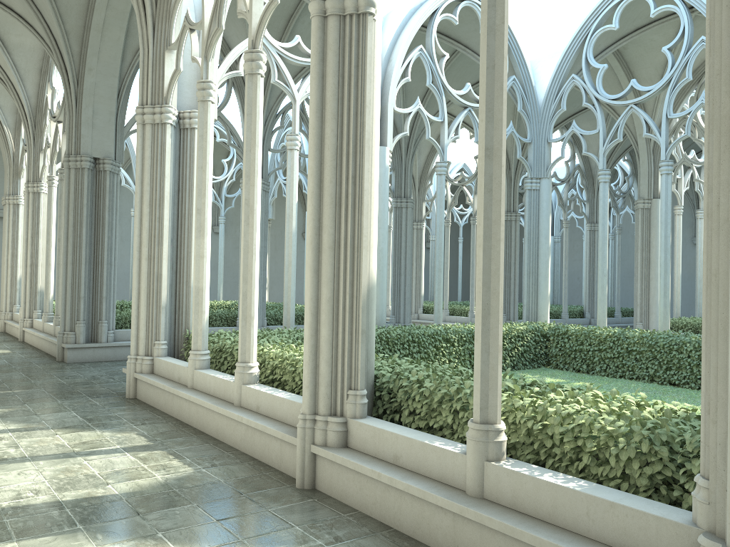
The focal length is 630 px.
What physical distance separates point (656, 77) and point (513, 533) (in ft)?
49.9

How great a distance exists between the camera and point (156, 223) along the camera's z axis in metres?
8.75

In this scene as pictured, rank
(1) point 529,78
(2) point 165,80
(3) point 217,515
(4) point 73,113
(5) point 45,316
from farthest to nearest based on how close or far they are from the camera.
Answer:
(5) point 45,316, (1) point 529,78, (4) point 73,113, (2) point 165,80, (3) point 217,515

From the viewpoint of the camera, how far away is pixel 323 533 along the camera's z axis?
416 centimetres

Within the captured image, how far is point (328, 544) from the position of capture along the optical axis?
157 inches

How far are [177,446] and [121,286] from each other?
20.8 meters

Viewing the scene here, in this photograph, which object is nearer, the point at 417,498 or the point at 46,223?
the point at 417,498

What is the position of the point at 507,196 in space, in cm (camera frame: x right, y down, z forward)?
(459, -247, 2041)

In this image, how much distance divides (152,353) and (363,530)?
5400 mm

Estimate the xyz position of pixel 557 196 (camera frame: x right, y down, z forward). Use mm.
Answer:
(6751, -2708, 22132)

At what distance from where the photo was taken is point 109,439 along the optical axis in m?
6.48

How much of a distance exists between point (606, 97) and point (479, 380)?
1055 centimetres

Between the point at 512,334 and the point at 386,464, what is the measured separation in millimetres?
7819

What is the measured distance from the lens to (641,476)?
11.5ft

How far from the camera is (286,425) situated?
569 cm

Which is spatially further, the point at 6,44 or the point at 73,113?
the point at 6,44

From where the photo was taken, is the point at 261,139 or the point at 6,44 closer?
the point at 261,139

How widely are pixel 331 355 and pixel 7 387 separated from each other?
666cm

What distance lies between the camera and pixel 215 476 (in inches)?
209

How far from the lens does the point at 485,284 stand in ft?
12.8

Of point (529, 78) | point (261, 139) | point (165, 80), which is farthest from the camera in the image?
point (529, 78)

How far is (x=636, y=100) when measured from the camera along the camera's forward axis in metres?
12.1

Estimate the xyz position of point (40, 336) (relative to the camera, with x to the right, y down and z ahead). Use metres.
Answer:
(-7.24, 1.41, 14.13)
